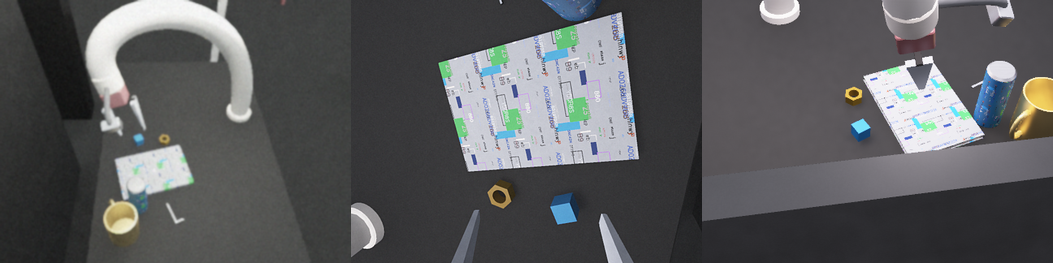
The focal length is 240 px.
depth of the nut at (498, 197)
In cm, please. Just the number.
=> 35
Quick one: the book at (545, 99) nearer the lens than the spot at pixel (419, 165)?
=> Yes
i need the depth for the spot at pixel (535, 218)
In cm, please. Just the number.
=> 35
depth of the cube at (565, 208)
In cm, please. Just the number.
=> 30
Checking: how far is the spot at pixel (525, 131) from my camera right now? In cm, please. Just the number.
=> 31
What is the depth value of the spot at pixel (623, 13)? In cm, please. Just the number.
=> 25
